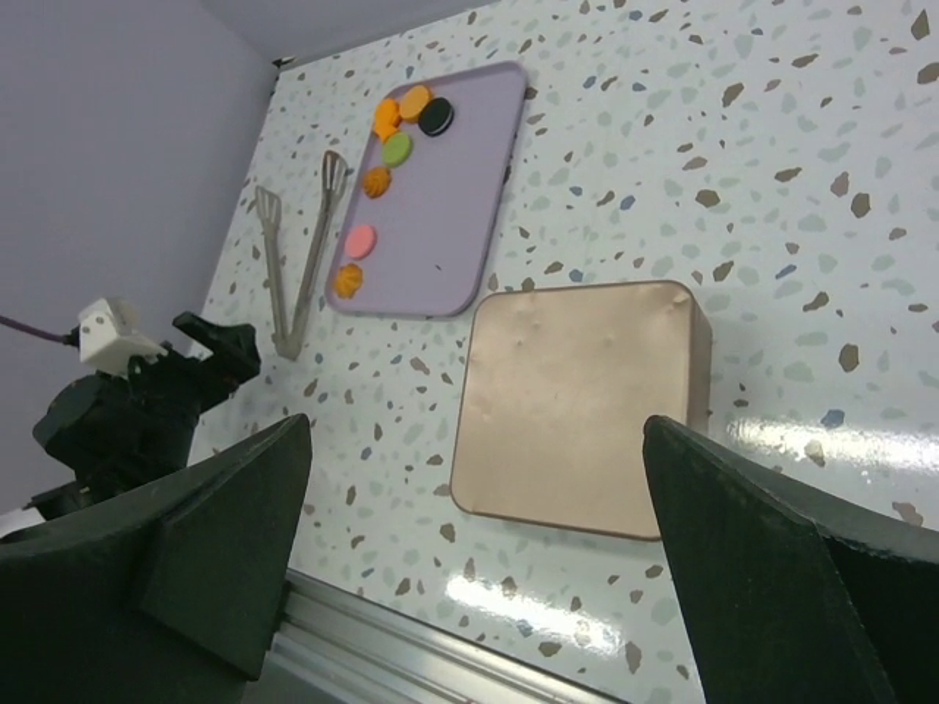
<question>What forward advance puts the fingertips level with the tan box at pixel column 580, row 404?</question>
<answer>The tan box at pixel column 580, row 404 lies ahead of the gripper tips, along the gripper axis, by 164mm.</answer>
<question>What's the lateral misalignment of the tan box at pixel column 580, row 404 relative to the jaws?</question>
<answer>Compared with the fingertips, the tan box at pixel column 580, row 404 sits off to the side by 73mm to the right.</answer>
